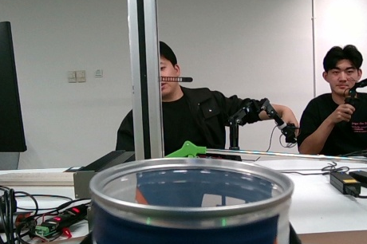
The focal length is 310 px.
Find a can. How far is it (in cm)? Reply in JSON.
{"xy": [191, 242], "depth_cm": 9.0}
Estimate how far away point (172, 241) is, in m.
0.089
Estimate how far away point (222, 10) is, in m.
3.314
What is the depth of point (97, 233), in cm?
10.1
